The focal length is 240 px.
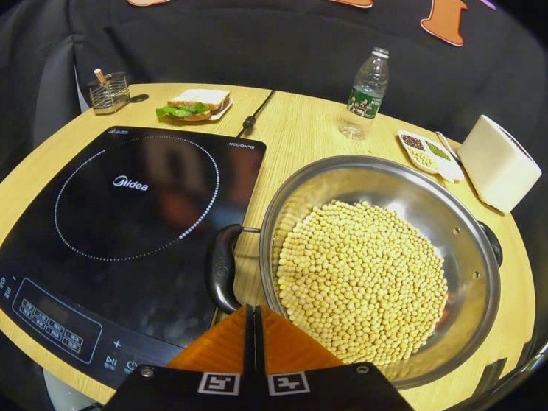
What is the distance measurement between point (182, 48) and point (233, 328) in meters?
0.79

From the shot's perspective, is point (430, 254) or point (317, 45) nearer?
point (430, 254)

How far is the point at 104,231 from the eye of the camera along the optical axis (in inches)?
6.95

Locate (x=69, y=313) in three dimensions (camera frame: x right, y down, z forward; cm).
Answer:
(-16.3, 10.1, 11.8)

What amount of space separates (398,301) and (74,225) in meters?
0.34

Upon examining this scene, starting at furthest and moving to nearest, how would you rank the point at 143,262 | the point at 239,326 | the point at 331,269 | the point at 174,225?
the point at 331,269
the point at 174,225
the point at 143,262
the point at 239,326

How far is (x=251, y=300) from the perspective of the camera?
0.21 m

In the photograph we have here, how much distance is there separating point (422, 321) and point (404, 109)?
675 millimetres

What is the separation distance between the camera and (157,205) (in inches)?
8.14

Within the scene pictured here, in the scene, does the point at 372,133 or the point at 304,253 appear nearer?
the point at 304,253

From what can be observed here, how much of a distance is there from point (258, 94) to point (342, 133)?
0.26m

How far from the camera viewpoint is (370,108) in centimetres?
38.4

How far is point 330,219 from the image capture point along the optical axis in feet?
0.88

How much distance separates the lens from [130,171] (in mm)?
231

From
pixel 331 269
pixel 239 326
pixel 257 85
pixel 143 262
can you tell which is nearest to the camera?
pixel 239 326

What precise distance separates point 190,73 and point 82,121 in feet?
1.27

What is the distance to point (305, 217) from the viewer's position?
0.26m

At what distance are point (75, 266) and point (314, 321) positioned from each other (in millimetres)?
221

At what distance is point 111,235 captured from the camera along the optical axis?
0.578 feet

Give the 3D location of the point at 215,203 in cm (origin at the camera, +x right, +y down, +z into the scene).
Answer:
(-5.5, -0.2, 22.0)

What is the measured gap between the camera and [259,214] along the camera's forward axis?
28.3 cm

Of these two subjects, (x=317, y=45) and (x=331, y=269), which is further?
(x=317, y=45)

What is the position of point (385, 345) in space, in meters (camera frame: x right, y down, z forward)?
(0.112, 0.151, 0.172)
